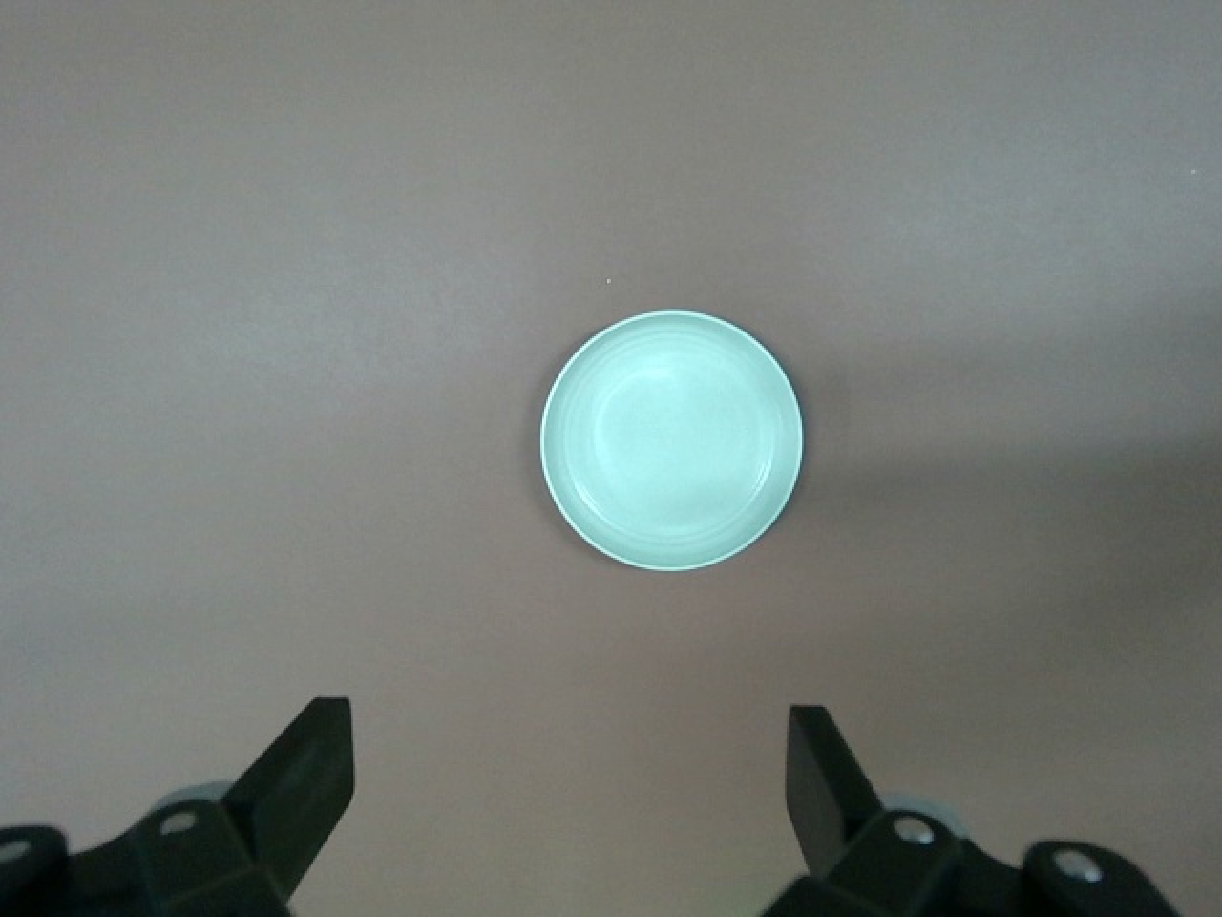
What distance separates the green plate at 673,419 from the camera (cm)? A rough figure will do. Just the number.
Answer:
53
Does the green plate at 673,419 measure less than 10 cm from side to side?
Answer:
No
